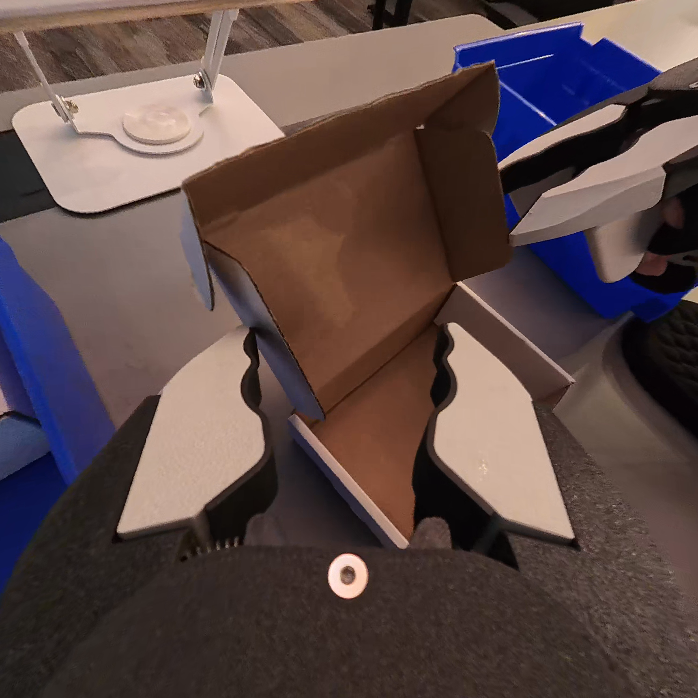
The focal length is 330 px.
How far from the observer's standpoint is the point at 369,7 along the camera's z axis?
2135mm

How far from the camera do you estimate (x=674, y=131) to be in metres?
0.136

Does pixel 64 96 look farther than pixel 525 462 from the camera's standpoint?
Yes

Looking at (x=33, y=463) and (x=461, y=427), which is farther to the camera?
(x=33, y=463)

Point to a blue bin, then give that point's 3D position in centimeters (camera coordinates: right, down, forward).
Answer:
[553, 84], at (25.8, -33.4, 40.7)

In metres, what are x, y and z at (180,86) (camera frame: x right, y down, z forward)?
(-0.190, -0.298, 0.371)

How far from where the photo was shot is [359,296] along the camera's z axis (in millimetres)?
175

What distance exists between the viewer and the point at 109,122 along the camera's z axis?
0.329 m

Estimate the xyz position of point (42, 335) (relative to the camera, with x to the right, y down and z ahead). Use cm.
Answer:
(-15.6, -0.7, 16.9)

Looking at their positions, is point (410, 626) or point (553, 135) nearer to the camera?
point (410, 626)

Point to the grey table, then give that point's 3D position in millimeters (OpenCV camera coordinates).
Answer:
[123, 294], at (-175, -42, 256)

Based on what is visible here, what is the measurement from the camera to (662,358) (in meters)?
0.278

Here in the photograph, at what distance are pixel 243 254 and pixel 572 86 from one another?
501 millimetres

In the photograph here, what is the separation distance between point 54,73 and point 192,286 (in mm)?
2053

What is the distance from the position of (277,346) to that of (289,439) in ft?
0.385

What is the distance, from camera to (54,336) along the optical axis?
0.629 feet

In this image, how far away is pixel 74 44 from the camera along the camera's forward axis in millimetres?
1578

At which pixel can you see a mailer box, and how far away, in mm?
(342, 260), 162 mm

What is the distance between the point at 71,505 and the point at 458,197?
201mm

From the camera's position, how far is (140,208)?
0.967ft
